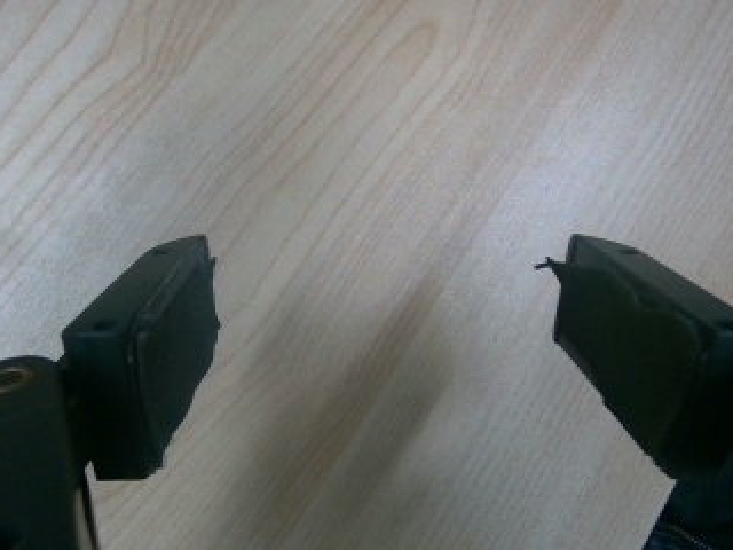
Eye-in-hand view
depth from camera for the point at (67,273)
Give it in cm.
12 centimeters.
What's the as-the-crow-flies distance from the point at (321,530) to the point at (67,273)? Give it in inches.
4 inches.
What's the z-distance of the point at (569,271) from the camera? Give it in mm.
99 millimeters.
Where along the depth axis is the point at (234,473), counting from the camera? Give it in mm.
125 millimeters.
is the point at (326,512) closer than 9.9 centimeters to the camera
No.
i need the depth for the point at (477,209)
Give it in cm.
14 centimeters.
